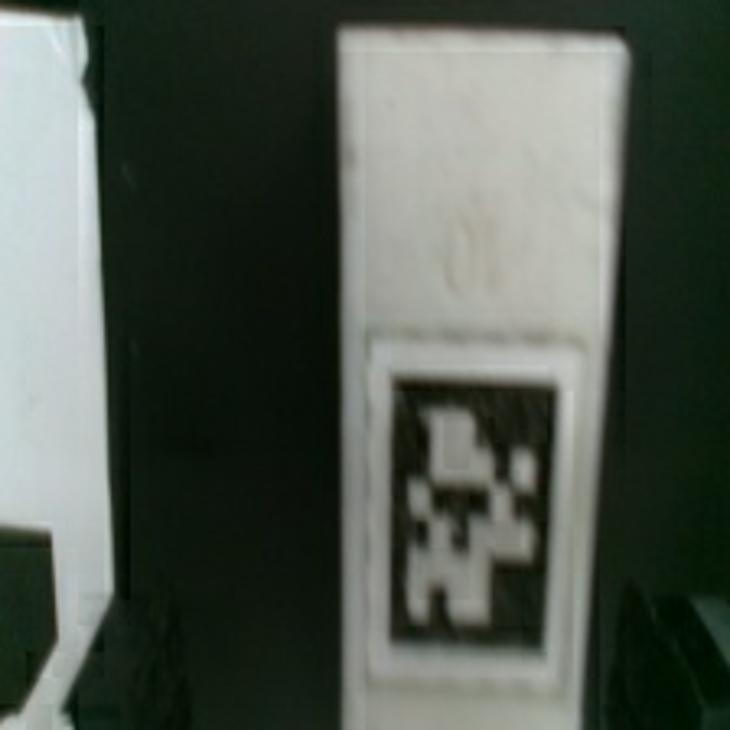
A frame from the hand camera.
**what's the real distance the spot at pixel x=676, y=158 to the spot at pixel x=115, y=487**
4.1 inches

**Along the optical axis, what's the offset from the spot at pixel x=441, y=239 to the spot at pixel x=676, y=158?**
1.0 inches

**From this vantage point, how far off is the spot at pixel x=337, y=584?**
3.9 inches

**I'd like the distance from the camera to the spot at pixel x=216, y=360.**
3.6 inches

